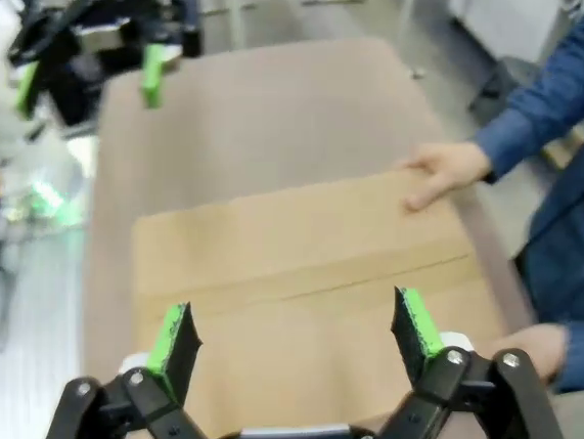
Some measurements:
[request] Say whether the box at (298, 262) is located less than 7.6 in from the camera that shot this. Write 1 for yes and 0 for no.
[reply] 0
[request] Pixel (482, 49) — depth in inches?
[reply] 84.8 in
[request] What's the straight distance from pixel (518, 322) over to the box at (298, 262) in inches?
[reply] 12.7 in
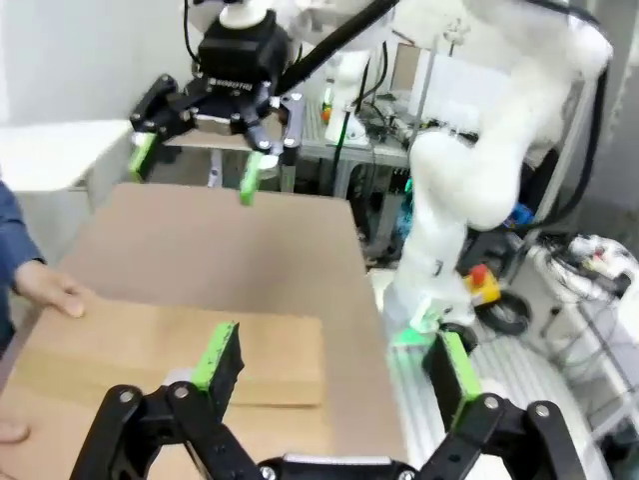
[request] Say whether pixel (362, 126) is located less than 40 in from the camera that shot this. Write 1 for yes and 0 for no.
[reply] 0
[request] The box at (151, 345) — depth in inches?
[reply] 13.9 in
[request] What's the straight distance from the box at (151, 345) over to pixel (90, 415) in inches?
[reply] 4.2 in
